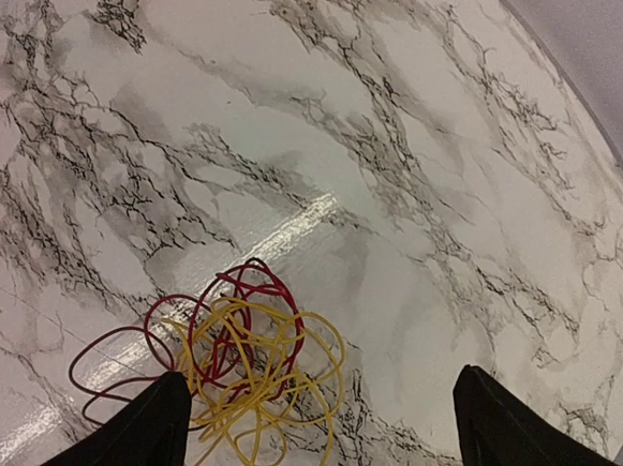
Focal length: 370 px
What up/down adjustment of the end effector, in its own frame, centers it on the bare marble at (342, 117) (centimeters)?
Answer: 3.6 cm up
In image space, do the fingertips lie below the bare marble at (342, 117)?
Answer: yes
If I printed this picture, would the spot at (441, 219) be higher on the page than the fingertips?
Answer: yes
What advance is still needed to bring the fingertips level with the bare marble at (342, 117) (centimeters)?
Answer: 18.0 cm
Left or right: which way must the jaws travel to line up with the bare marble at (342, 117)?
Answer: right
